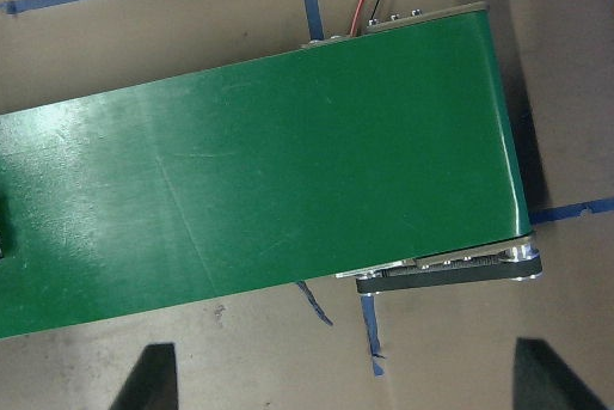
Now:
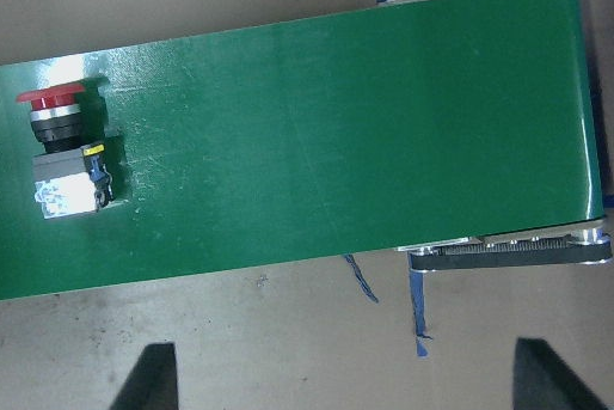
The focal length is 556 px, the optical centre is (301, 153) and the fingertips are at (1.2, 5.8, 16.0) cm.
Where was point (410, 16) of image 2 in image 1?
[325, 58]
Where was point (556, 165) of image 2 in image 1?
[479, 189]
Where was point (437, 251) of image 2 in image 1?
[380, 274]
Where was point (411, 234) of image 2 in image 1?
[346, 262]
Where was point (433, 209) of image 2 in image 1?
[364, 237]
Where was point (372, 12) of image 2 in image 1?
[288, 56]
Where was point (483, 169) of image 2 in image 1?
[409, 196]
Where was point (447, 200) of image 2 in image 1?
[377, 227]
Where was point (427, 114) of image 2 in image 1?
[349, 149]
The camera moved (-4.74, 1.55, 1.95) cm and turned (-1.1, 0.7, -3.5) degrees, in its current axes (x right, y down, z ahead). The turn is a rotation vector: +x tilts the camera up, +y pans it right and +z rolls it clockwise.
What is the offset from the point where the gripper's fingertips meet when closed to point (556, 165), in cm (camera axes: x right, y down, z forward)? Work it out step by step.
In image 1: (479, 189)
Lens distortion: small
With the camera's turn undone = (479, 189) rotated by (1.1, -0.7, 3.5) degrees = (469, 189)
Shift in x = 469 - 556 = -87 px
Pixels from centre = 469 - 301 = 168 px
Depth = (focal length * move right - pixels from centre * move ahead) / shift = (556 * (-4.74) - 168 * 1.95) / (-87) = (-2635.44 - 327.6) / (-87) = -2963.04 / (-87) = 34.1 cm
Right of the camera = (x - centre x) * depth / focal length = (556 - 301) * 34.1 / 556 = 15.6 cm
Down from the camera = (y - centre y) * depth / focal length = (165 - 153) * 34.1 / 556 = 0.7 cm
Offset = (right, down, depth) - fingertips = (15.6, 0.7, 34.1) - (1.2, 5.8, 16.0) = (14.4, -5.1, 18.1) cm
Between the fingers? no
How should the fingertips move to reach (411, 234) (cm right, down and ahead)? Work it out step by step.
In image 1: (346, 262)
Lens distortion: small
With the camera's turn undone = (346, 262) rotated by (1.1, -0.7, 3.5) degrees = (333, 253)
Shift in x = 333 - 411 = -78 px
Pixels from centre = 333 - 301 = 32 px
Depth = (focal length * move right - pixels from centre * move ahead) / shift = (556 * (-4.74) - 32 * 1.95) / (-78) = (-2635.44 - 62.4) / (-78) = -2697.84 / (-78) = 34.6 cm
Right of the camera = (x - centre x) * depth / focal length = (411 - 301) * 34.6 / 556 = 6.8 cm
Down from the camera = (y - centre y) * depth / focal length = (234 - 153) * 34.6 / 556 = 5.0 cm
Offset = (right, down, depth) - fingertips = (6.8, 5.0, 34.6) - (1.2, 5.8, 16.0) = (5.6, -0.8, 18.6) cm
Between the fingers? no
